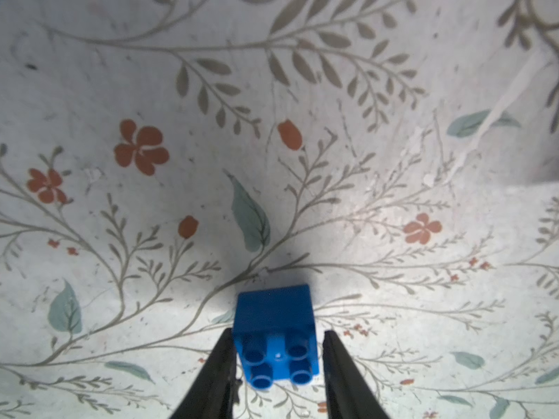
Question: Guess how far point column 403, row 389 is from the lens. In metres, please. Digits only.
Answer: 0.139

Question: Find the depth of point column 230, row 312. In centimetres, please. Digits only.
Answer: 10.8

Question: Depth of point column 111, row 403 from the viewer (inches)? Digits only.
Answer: 5.4

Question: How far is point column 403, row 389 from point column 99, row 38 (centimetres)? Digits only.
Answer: 20.3

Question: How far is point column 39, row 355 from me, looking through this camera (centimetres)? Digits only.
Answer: 11.8

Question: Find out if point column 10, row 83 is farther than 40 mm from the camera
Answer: yes

